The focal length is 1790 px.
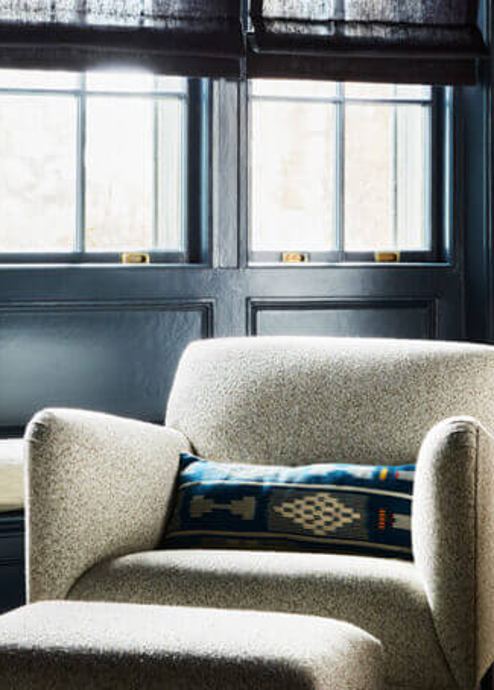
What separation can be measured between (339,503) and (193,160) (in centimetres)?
149

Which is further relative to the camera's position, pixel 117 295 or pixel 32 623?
pixel 117 295

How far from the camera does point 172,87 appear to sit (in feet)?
15.8

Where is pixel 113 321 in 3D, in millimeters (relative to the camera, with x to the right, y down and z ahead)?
(-352, -62, 4705)

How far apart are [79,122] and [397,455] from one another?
4.74 feet

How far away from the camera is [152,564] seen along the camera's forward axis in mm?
3449

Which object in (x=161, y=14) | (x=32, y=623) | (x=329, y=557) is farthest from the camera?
(x=161, y=14)

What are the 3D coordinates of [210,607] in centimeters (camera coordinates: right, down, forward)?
(-7, 49, 339)

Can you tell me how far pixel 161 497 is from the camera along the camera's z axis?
3.74 m

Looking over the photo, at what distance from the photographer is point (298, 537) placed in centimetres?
363

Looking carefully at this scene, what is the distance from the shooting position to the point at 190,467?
382 centimetres

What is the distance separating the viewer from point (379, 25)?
4.89 meters

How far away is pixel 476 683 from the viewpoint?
337 centimetres

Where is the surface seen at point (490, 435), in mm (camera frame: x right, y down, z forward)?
(467, 172, 3496)

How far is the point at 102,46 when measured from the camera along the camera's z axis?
454 centimetres

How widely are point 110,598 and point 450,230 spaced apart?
2.10 meters

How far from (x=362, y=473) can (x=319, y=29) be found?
159cm

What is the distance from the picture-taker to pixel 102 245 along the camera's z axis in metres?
4.78

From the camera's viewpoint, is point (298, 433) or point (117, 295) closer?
point (298, 433)

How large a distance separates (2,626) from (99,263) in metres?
1.88

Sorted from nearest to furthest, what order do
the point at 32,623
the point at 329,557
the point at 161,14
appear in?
the point at 32,623
the point at 329,557
the point at 161,14

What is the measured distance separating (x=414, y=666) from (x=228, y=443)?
74cm

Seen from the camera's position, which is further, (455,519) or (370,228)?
(370,228)
